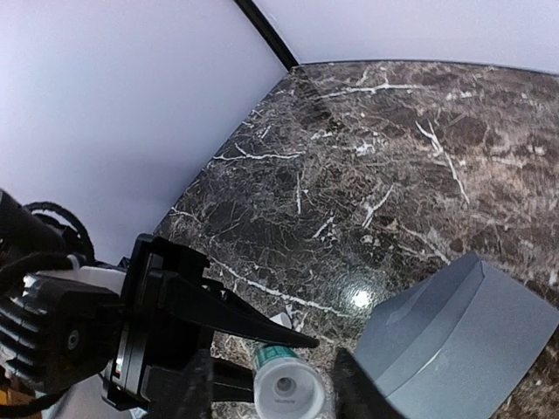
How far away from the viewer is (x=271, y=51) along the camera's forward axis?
0.783 meters

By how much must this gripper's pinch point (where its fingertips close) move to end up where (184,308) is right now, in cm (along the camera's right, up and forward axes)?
(-4.2, 0.5, 4.0)

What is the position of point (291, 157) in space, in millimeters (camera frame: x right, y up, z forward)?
(36, 96, 540)

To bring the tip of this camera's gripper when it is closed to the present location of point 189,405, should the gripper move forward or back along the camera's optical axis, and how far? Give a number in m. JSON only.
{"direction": "back", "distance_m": 0.028}

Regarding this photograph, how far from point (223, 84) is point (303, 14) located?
274 mm

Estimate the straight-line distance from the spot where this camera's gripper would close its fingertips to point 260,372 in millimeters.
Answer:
11

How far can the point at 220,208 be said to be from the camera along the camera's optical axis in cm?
58.1

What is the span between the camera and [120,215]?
2.191 feet

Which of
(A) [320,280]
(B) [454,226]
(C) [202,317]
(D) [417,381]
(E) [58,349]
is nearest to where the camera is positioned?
(E) [58,349]

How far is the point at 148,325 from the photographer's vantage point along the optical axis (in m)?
0.132

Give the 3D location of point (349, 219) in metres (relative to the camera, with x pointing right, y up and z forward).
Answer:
(0.104, -0.012, 0.388)

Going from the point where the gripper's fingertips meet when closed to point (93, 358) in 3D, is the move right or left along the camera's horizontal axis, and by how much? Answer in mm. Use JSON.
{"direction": "left", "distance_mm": 67}

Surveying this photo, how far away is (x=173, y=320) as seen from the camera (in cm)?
14.3

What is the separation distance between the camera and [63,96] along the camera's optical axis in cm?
51.2

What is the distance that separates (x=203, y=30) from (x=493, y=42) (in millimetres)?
648

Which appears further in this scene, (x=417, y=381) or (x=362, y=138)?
(x=362, y=138)

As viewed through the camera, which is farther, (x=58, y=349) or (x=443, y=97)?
(x=443, y=97)

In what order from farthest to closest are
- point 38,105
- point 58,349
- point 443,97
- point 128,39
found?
1. point 128,39
2. point 38,105
3. point 443,97
4. point 58,349

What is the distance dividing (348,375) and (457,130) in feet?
1.321

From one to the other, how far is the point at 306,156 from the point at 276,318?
0.288m

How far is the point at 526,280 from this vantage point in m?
0.213

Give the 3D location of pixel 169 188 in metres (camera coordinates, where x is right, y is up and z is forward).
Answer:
(-0.257, 0.053, 0.722)

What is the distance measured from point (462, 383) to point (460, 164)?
258 millimetres

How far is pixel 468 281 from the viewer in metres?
0.251

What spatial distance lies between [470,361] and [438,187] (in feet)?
0.686

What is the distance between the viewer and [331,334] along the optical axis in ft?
1.020

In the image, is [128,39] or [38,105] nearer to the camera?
[38,105]
